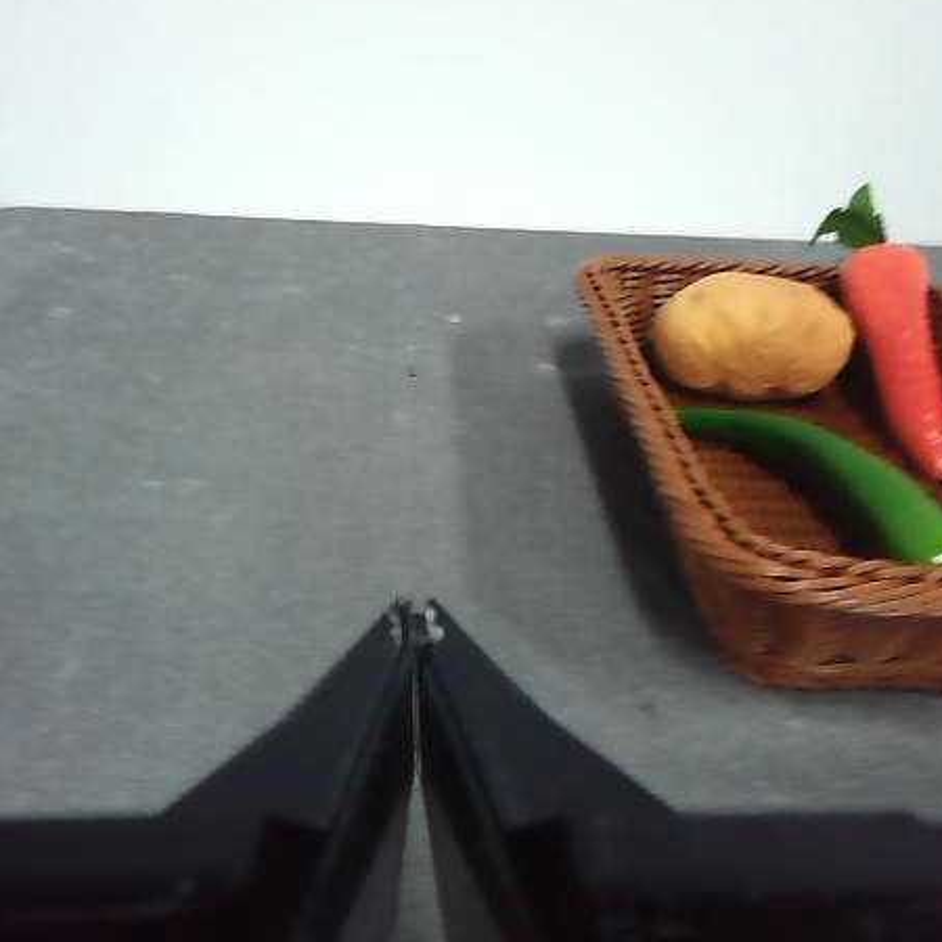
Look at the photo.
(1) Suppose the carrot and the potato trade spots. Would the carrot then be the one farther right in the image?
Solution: no
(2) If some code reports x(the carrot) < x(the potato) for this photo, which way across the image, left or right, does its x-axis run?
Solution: left
